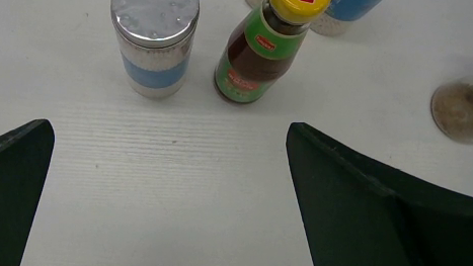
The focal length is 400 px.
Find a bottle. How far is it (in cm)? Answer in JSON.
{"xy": [263, 45], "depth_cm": 25.5}
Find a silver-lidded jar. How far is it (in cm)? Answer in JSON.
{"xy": [155, 1], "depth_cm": 24.9}
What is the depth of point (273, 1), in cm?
22.0
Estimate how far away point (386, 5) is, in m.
0.429
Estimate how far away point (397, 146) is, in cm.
38.5
